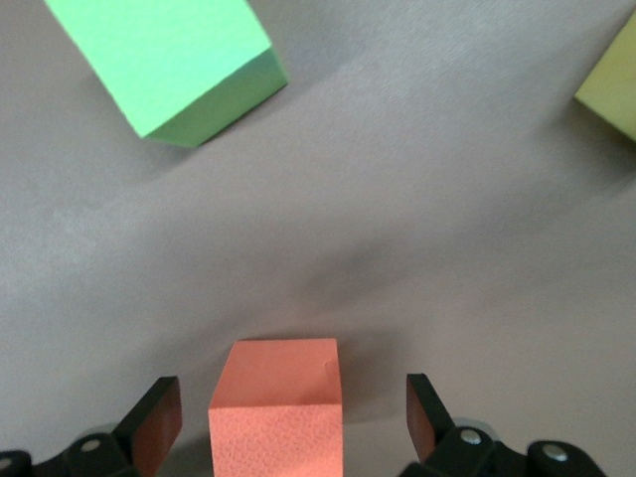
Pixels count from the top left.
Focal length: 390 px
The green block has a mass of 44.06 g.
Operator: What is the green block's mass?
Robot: 44.06 g
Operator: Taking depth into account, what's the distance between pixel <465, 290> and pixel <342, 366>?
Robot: ~8.4 centimeters
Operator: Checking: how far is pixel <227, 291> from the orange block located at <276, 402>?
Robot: ~7.6 centimeters
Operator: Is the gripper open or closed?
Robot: It's open.
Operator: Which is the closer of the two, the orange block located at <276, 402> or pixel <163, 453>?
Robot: Pixel <163, 453>
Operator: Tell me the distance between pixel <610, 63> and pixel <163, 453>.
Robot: ~25.5 centimeters
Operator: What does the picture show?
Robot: A robot gripper's two dark fingers are on either side of an orange-pink block on a grey surface, with a green block and part of a yellow block farther away.
